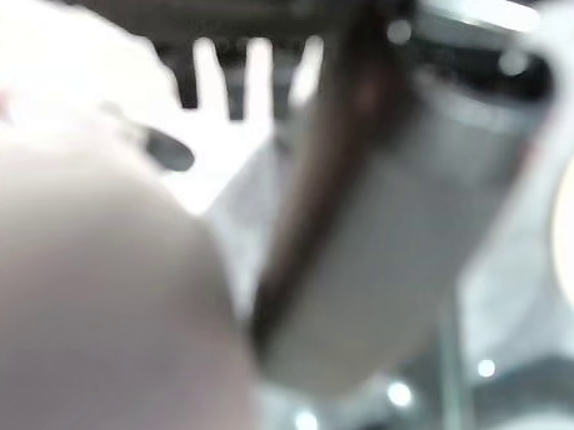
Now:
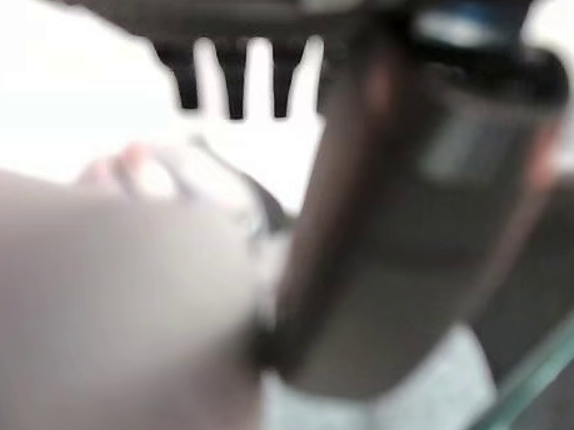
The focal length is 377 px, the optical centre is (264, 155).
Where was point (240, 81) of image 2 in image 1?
on the gripper
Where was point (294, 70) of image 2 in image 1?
on the gripper
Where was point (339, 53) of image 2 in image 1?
on the gripper
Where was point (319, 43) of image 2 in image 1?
on the gripper
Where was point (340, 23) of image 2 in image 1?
on the gripper
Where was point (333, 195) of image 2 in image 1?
on the gripper
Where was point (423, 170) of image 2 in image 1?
on the gripper
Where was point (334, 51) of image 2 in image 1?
on the gripper
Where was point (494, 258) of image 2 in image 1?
on the gripper
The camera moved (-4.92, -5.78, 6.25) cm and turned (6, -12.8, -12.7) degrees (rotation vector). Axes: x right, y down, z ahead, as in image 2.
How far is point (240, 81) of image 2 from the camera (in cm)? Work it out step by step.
Match in image 1: it moves with the camera, so can't triangulate
Depth ≈ 15.9 cm
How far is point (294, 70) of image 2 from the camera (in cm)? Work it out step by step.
Match in image 1: it moves with the camera, so can't triangulate
Depth ≈ 13.6 cm
